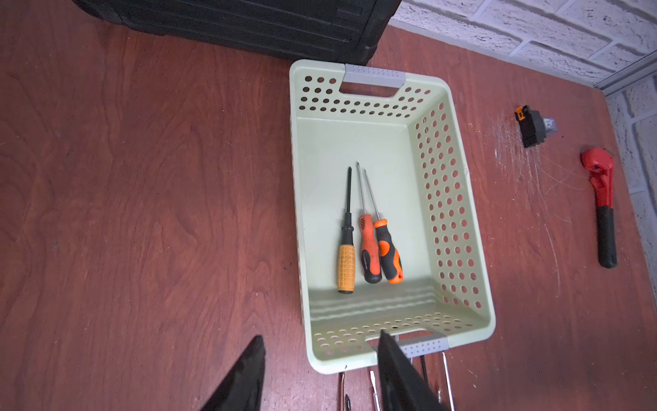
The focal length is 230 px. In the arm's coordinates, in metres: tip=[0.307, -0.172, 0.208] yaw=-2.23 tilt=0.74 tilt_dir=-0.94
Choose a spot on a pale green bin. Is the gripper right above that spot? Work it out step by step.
Pale green bin: pixel (355, 142)
Going straight down, the gripper lands at: (282, 296)
Gap right in the image: about 0.099 m
Gap up in the image: about 0.198 m
Image right, in the arm's axes = (cos(yaw), sin(yaw)) = (cos(-2.23), sin(-2.23)) = (-0.612, -0.790)
Image up, in the arm's axes = (-sin(yaw), cos(yaw)) = (0.790, -0.612)
Move = gap right * image right + gap up * image up = 0.099 * (-0.612, -0.790) + 0.198 * (0.790, -0.612) = (0.096, -0.199) m
New position = tip + move = (0.307, -0.172) + (0.096, -0.199) = (0.403, -0.371) m
Distance to move = sqrt(0.096^2 + (-0.199)^2) = 0.221 m
Lined up (within 0.02 m)? 0.221 >= 0.02, so no
